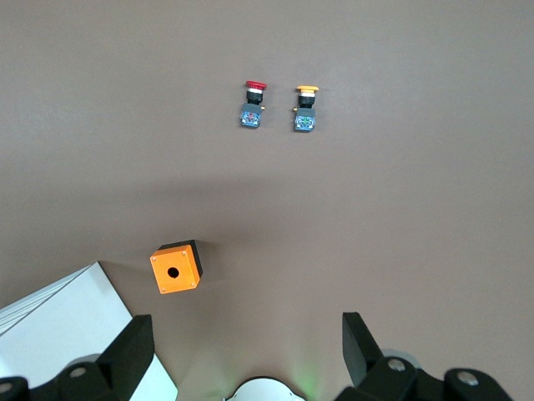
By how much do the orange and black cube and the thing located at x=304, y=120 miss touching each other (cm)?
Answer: 29
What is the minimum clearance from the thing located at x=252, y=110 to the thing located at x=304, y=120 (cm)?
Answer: 5
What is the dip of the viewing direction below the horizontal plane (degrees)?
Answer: 78
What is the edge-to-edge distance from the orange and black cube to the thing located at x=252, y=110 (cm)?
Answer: 24
